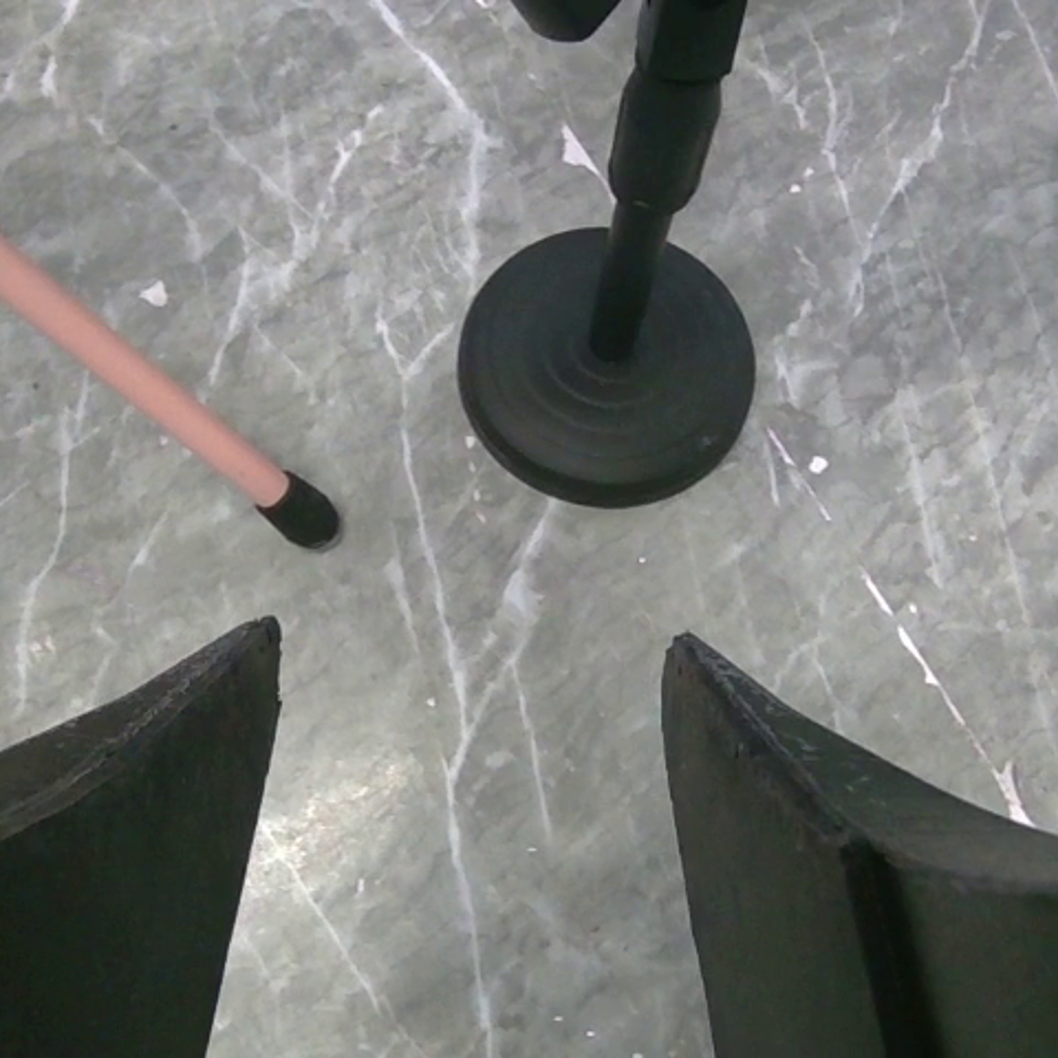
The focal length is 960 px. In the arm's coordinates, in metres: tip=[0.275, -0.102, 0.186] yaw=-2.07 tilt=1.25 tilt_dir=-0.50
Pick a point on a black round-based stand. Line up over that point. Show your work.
Black round-based stand: pixel (605, 430)
Where the gripper would land: (479, 774)
Error right in the picture ≈ 0.041 m
Error up in the picture ≈ 0.117 m
Picture right, in the arm's axes = (cos(yaw), sin(yaw)) = (cos(-2.07), sin(-2.07)) = (-0.479, -0.878)
Picture up, in the arm's axes = (-sin(yaw), cos(yaw)) = (0.878, -0.479)
Move = error right * picture right + error up * picture up = 0.041 * (-0.479, -0.878) + 0.117 * (0.878, -0.479) = (0.083, -0.092) m
Goal = tip + move = (0.275, -0.102) + (0.083, -0.092) = (0.358, -0.194) m
Distance to move = sqrt(0.083^2 + (-0.092)^2) = 0.124 m
Lined up already (within 0.02 m)? 0.124 >= 0.02, so no
